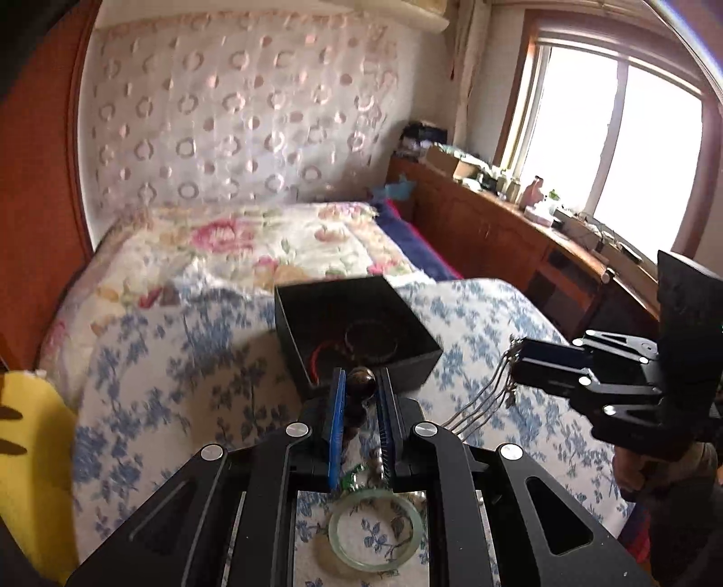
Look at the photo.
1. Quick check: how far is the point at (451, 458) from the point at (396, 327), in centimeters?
That's roughly 24.0 centimeters.
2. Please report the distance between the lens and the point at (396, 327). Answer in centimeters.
30.4 centimeters or so.
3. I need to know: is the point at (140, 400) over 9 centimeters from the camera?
yes
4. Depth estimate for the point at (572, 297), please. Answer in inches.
The point at (572, 297) sits about 39.7 inches away.
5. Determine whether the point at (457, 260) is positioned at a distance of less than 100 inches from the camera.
yes
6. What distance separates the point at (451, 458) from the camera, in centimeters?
I'd say 6.5 centimeters.
